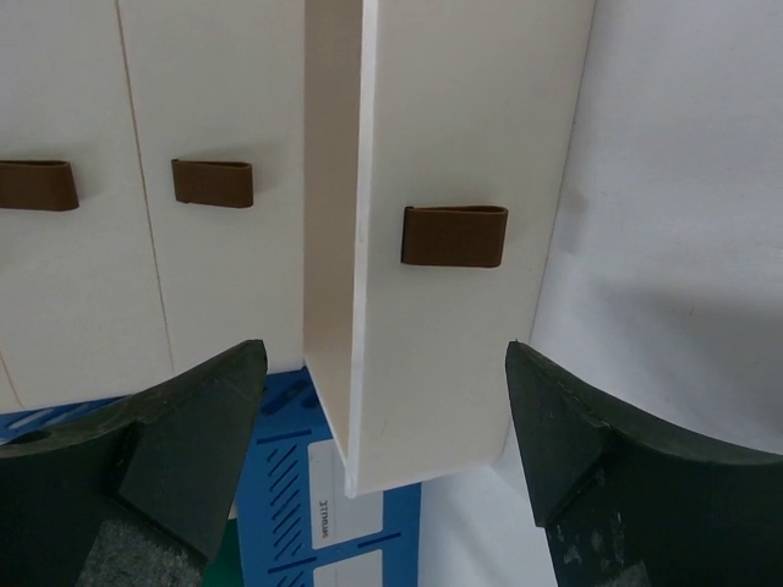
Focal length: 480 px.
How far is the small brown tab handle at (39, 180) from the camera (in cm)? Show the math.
Actual size ≈ 2.2 cm
Edge pixels: (39, 160), (39, 209)
Size in pixels = 209 - 160 = 49 px
Depth = focal length · actual size / size in pixels = 480 · 2.2 / 49 = 21.6 cm
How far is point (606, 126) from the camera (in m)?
0.159
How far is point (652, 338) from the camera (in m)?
0.149
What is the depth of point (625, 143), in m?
0.152
